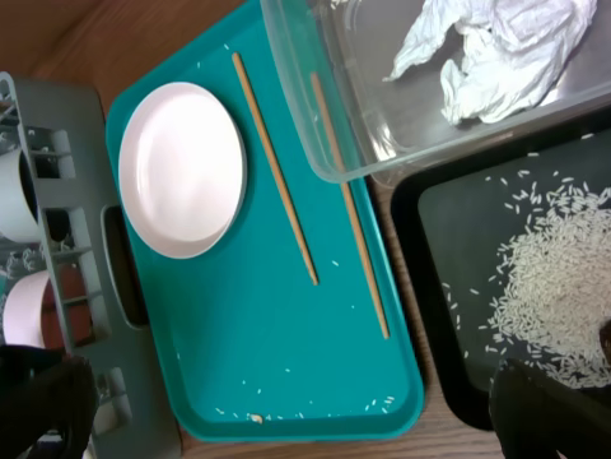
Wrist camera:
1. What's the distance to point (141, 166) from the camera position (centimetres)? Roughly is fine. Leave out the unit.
48
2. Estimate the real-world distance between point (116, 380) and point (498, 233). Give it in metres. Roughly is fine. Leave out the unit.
0.42
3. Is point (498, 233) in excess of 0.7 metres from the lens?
no
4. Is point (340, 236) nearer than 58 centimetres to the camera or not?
yes
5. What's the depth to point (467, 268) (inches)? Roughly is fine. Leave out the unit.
13
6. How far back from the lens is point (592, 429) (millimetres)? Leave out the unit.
66
